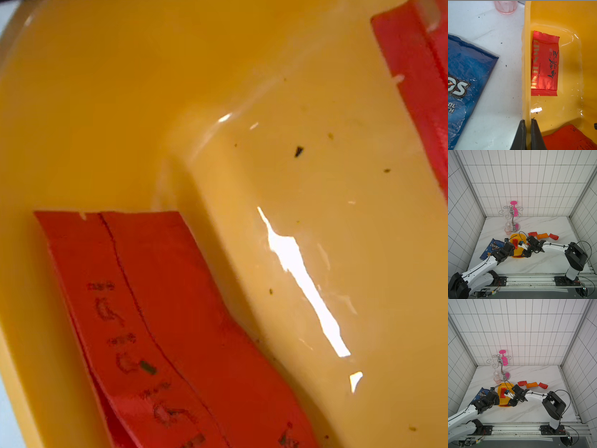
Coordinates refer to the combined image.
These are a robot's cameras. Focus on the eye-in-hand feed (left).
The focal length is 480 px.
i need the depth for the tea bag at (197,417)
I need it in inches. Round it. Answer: ~4 in.
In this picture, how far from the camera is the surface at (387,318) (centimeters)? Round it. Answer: ~14 cm.
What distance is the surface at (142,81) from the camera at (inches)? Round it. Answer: ~6 in.
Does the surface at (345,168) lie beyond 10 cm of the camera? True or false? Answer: True.
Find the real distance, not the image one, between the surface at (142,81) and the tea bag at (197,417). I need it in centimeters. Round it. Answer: ~9 cm.
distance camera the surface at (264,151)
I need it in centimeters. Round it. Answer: ~16 cm.
